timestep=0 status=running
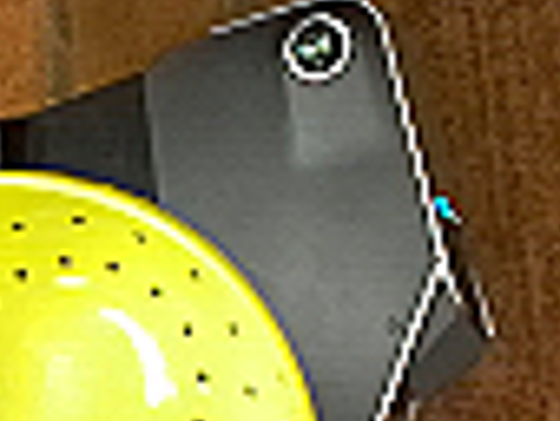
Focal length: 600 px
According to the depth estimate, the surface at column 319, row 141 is 48.9 cm from the camera.
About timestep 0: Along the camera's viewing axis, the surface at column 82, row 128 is 63.0 cm out.
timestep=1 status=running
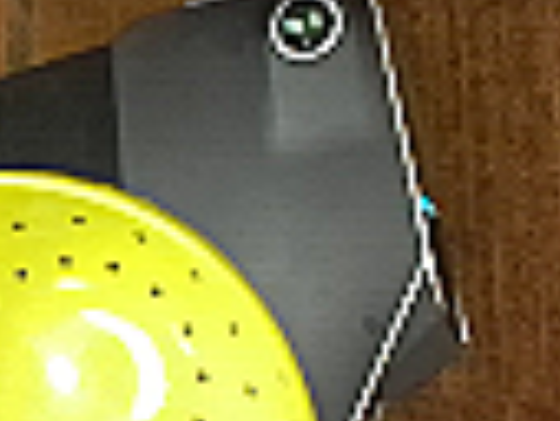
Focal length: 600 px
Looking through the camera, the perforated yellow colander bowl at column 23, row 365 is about 15.2 cm away.
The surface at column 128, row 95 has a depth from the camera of 49.8 cm.
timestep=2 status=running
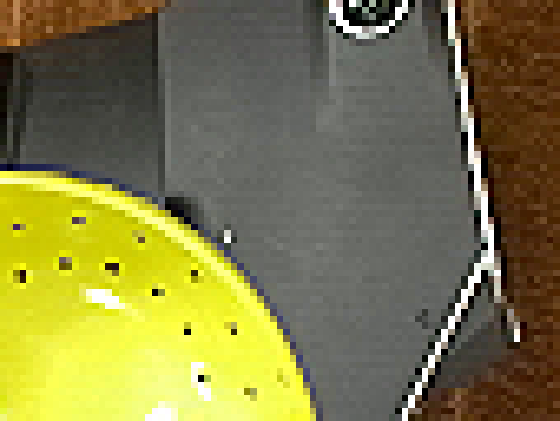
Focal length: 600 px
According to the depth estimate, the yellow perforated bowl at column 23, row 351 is 14.2 cm from the camera.
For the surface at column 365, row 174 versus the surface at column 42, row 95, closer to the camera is the surface at column 365, row 174.
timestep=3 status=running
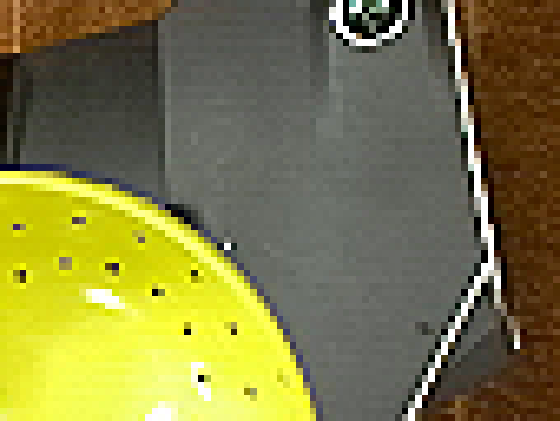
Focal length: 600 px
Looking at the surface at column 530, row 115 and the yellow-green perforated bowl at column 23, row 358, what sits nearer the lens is the yellow-green perforated bowl at column 23, row 358.
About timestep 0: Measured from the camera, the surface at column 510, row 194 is 71.4 cm away.
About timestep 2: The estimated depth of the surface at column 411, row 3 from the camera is 43.4 cm.
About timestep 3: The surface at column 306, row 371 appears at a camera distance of 42.6 cm.
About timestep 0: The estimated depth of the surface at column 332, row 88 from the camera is 49.0 cm.
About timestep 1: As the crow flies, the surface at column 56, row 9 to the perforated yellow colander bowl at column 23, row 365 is 80.8 cm.
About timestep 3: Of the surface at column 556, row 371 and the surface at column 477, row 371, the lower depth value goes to the surface at column 477, row 371.
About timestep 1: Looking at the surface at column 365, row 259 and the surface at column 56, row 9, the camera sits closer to the surface at column 365, row 259.
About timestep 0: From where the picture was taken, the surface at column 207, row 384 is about 15.6 cm away.
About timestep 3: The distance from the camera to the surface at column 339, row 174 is 43.7 cm.
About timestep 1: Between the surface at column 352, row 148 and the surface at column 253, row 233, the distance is 9.6 cm.
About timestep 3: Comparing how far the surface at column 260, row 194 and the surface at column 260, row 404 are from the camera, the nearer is the surface at column 260, row 404.
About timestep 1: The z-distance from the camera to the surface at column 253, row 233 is 44.8 cm.
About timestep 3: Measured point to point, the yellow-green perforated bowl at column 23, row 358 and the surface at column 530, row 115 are 65.1 cm apart.
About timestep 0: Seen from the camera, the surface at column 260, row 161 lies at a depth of 50.5 cm.
